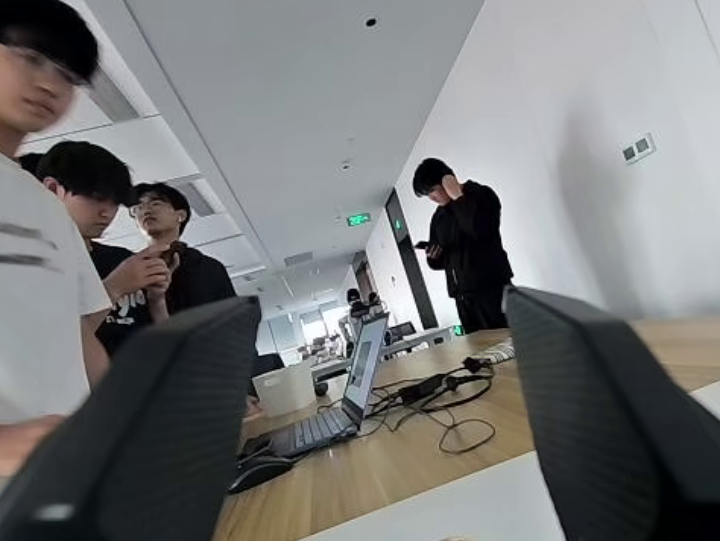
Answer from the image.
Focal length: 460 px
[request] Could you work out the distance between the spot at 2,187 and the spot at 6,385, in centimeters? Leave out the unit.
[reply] 32.9
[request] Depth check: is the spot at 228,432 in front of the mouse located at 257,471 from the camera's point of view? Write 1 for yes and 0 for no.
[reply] 1
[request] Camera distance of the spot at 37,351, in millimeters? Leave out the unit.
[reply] 745
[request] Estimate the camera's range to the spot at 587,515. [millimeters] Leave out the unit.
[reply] 69
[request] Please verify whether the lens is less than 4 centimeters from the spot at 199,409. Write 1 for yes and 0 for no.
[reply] 0
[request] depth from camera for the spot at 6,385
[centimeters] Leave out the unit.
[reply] 68.2
